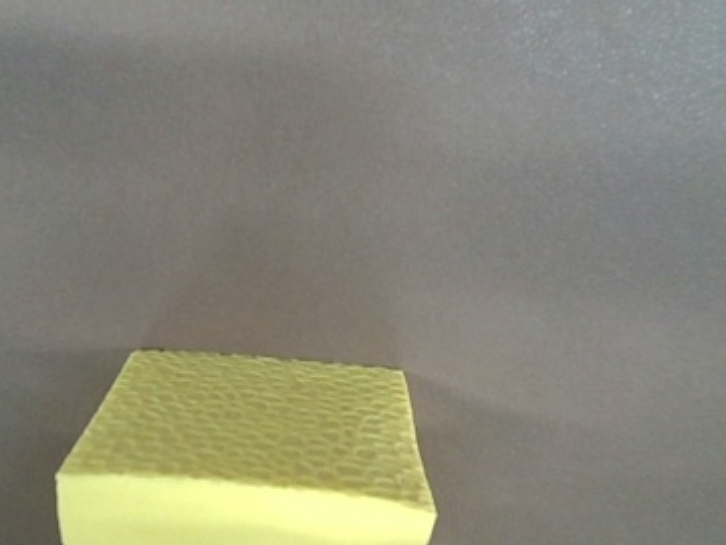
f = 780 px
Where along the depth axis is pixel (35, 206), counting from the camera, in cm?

Maybe 16.3cm.

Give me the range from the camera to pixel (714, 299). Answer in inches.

It's about 6.8in away.

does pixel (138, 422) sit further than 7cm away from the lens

yes

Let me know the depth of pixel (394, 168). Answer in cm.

Roughly 16.3cm from the viewpoint.

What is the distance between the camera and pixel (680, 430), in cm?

The depth is 18.2cm.

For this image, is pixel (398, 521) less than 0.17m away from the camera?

yes

